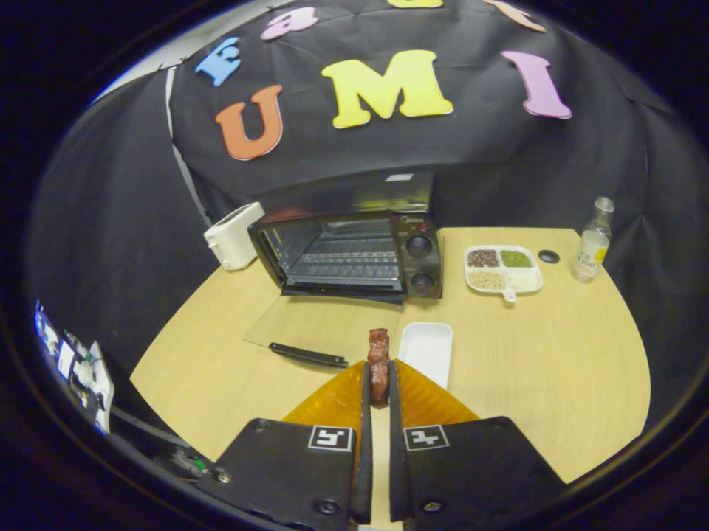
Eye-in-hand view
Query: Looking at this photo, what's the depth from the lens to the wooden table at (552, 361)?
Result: ~23.0 cm
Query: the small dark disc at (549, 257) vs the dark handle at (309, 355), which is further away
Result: the small dark disc
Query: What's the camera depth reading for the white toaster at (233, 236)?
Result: ~66.4 cm
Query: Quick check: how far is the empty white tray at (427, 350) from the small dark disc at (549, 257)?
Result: ~39.0 cm
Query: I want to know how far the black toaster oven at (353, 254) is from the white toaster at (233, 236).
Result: ~40.1 cm
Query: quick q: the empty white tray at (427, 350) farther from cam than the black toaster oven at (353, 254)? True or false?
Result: false
